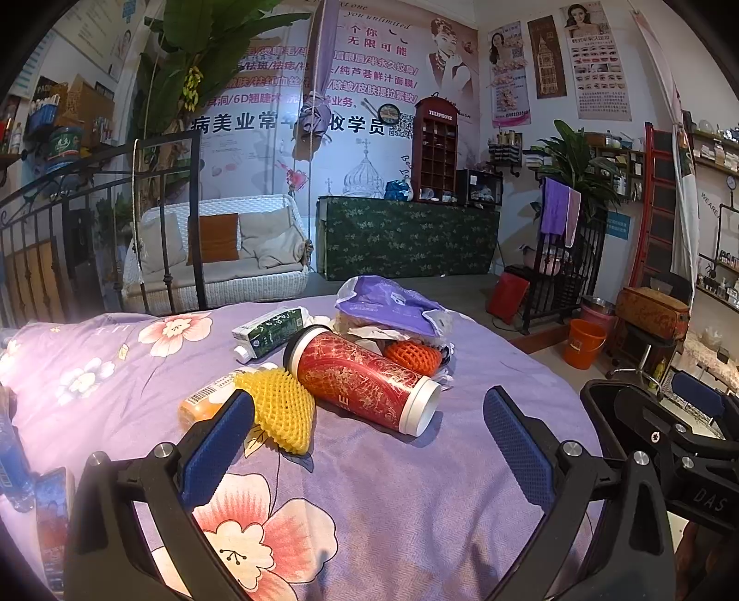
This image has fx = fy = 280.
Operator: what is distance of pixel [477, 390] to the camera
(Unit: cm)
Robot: About 34.5 centimeters from the camera.
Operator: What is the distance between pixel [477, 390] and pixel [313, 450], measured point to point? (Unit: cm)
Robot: They're about 22.0 centimeters apart.
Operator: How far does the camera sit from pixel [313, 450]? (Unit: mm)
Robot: The camera is 249 millimeters from pixel [313, 450].
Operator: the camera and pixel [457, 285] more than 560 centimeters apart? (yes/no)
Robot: no
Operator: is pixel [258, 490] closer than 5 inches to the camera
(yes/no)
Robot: no
